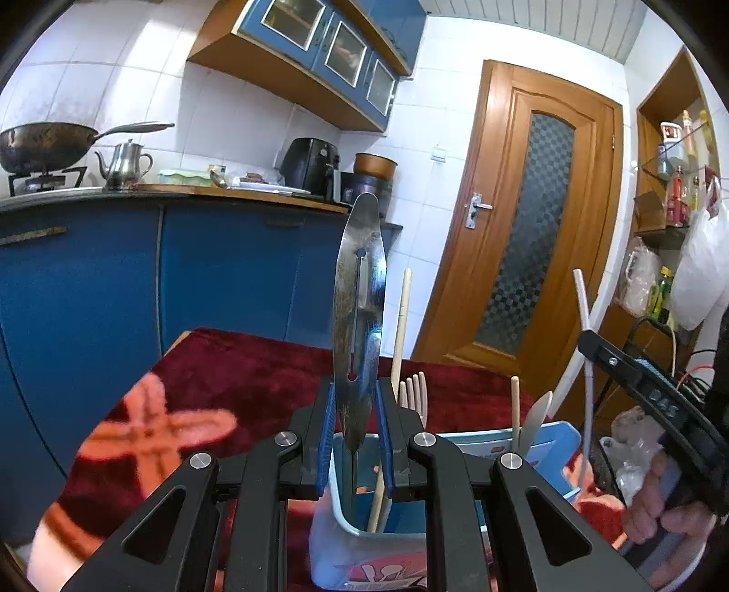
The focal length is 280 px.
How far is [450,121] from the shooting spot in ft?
3.976

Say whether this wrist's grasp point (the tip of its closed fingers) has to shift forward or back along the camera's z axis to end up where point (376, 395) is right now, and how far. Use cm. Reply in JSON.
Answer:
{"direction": "back", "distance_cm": 1.8}

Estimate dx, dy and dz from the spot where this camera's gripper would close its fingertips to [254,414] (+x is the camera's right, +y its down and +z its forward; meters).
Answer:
(-0.104, 0.069, 0.126)

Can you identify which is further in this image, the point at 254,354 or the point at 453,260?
the point at 453,260

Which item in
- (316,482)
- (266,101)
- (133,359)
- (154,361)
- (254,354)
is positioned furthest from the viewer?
(266,101)

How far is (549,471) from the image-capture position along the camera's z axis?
0.549 ft

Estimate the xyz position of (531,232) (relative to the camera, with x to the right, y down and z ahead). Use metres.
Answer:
(0.837, -0.383, 1.135)

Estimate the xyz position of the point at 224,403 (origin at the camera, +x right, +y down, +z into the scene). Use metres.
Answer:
(-0.138, 0.094, 0.256)

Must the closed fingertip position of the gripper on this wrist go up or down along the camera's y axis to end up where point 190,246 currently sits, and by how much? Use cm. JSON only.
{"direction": "up", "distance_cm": 17.6}

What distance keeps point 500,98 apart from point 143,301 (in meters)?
1.668

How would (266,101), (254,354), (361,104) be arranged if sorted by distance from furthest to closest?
(361,104) → (266,101) → (254,354)

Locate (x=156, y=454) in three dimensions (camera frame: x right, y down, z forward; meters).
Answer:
(-0.169, 0.119, 0.167)

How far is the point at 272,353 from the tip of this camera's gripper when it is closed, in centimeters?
27.1

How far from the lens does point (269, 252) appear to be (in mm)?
745

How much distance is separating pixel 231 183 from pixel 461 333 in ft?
4.120

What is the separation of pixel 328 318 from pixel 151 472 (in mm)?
1058

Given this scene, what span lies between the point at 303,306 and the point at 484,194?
981 millimetres

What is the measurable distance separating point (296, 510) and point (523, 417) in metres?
0.342

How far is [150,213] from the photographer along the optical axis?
0.401 meters

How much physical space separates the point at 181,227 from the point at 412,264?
121.9 centimetres

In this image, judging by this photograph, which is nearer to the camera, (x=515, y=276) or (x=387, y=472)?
(x=387, y=472)

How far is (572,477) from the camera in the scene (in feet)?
0.748

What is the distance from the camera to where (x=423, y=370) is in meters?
0.430

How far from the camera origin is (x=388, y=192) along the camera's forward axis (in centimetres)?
134.0

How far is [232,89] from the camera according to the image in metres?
0.793

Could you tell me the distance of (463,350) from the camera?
4.566 ft

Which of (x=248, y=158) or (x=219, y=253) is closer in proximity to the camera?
(x=219, y=253)
